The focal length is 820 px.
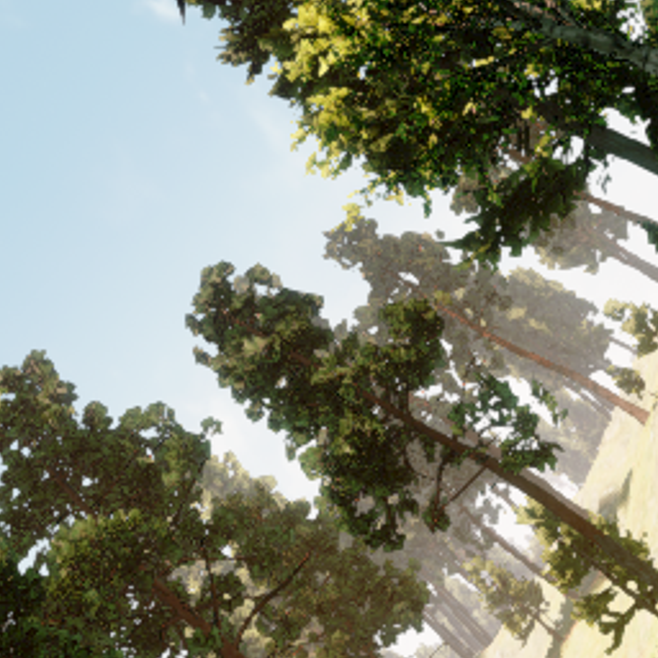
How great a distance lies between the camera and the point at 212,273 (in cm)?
3514

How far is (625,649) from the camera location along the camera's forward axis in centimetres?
4688

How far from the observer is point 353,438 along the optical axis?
27963 millimetres

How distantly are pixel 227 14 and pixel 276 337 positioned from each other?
14.4m

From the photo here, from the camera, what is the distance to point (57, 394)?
42.9 m

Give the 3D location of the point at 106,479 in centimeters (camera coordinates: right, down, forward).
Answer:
(-1109, 695, 4334)

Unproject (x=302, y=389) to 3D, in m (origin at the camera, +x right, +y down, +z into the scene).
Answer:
(-1.00, 1.91, 31.72)

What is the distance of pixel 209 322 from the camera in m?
34.5

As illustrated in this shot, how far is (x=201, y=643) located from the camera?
111 feet

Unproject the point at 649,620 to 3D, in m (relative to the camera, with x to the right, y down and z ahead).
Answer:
(16.05, 13.95, 44.62)

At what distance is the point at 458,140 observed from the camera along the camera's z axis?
83.3 ft

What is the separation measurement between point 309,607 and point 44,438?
16.8 m

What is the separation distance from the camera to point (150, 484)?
39.7 metres

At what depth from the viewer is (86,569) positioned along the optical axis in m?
35.9
